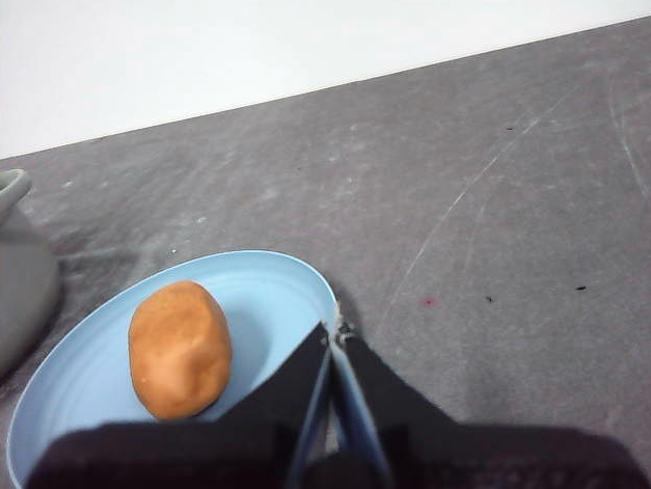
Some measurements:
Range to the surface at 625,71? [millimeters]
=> 508 millimeters
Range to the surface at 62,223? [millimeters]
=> 561 millimeters
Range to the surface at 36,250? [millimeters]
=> 369 millimeters
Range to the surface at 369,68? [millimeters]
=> 726 millimeters
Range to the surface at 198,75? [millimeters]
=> 767 millimeters
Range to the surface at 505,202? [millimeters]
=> 367 millimeters
